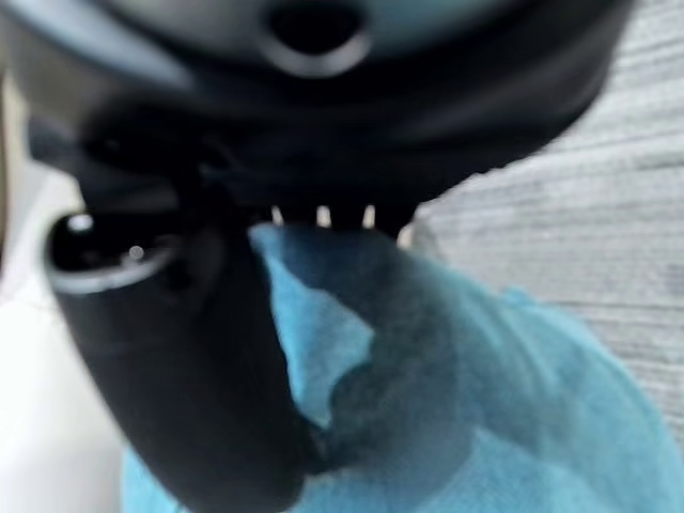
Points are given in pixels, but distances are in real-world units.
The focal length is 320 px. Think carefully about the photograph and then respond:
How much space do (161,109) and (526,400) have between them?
12.5 cm

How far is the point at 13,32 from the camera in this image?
0.044 m

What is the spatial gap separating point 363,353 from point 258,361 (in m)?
0.035

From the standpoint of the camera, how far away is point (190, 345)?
69 millimetres

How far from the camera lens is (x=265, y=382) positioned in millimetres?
82

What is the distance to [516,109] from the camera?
54mm

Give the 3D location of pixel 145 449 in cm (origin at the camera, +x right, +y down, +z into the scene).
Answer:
(-4.9, 4.6, 8.2)

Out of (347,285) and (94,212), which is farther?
(347,285)

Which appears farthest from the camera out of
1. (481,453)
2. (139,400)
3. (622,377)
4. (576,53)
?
(622,377)

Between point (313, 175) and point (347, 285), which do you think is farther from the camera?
point (347, 285)

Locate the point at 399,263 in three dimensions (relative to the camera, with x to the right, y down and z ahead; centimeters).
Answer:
(1.9, -0.1, 10.6)

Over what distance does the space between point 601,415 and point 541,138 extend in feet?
0.336

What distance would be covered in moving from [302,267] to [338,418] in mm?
47

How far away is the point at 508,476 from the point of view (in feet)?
0.312

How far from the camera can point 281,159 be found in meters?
0.061

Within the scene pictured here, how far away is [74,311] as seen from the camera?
0.062 m

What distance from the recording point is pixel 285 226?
4.14 inches
